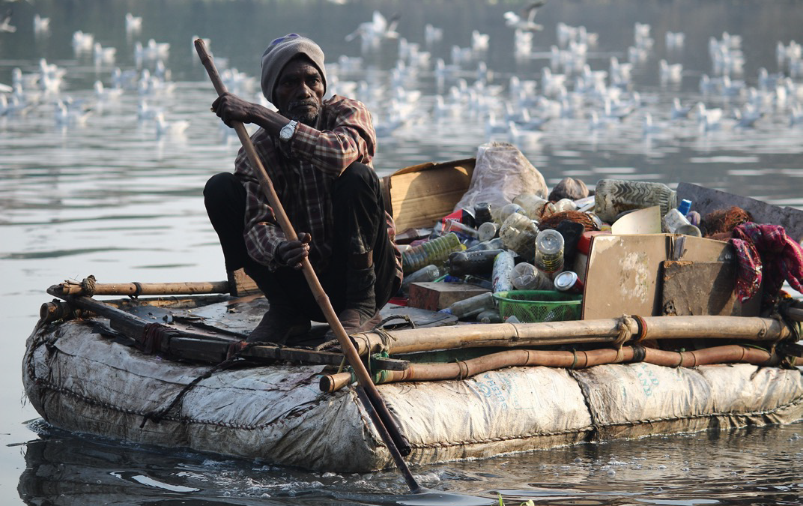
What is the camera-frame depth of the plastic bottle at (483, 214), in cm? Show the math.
Edges: (481, 202), (483, 223)
Actual size across the line of sight ≈ 12.1 cm
Size in pixels = √((483 − 481)² + (223 − 202)²) = 21 px
Focal length ≈ 2350 px
Depth = focal length × actual size ÷ size in pixels = 2350 × 12.1 ÷ 21 = 1354.0 cm
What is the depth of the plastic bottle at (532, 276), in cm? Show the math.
Edges: (511, 281), (552, 281)
Actual size across the line of sight ≈ 19.9 cm
Size in pixels = 552 − 511 = 41 px
Depth = focal length × actual size ÷ size in pixels = 2350 × 19.9 ÷ 41 = 1140.6 cm
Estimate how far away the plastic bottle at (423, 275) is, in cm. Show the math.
Edges: (402, 282), (440, 271)
Actual size across the line of sight ≈ 21.7 cm
Size in pixels = √((440 − 402)² + (282 − 271)²) = 40 px
Depth = focal length × actual size ÷ size in pixels = 2350 × 21.7 ÷ 40 = 1274.9 cm
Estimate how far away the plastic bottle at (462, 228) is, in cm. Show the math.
Edges: (443, 224), (478, 233)
Actual size across the line of sight ≈ 20.8 cm
Size in pixels = √((478 − 443)² + (233 − 224)²) = 36 px
Depth = focal length × actual size ÷ size in pixels = 2350 × 20.8 ÷ 36 = 1357.8 cm
